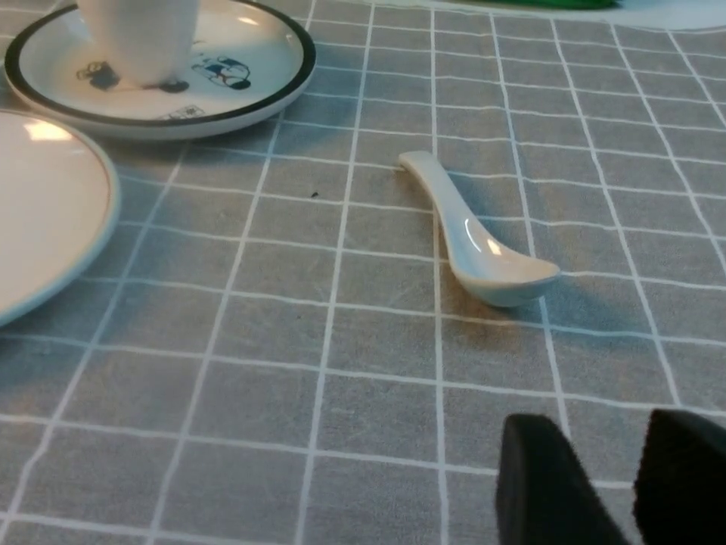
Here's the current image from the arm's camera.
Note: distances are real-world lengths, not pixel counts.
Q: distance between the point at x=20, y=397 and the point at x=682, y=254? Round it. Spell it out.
Thirty-two centimetres.
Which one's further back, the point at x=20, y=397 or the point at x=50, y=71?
The point at x=50, y=71.
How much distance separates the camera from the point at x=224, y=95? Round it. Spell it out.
Forty-four centimetres.
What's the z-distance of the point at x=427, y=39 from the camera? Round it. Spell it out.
Fifty-four centimetres.
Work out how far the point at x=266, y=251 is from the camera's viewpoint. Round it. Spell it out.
Thirty-four centimetres.
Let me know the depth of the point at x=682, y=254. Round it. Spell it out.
Thirty-seven centimetres.
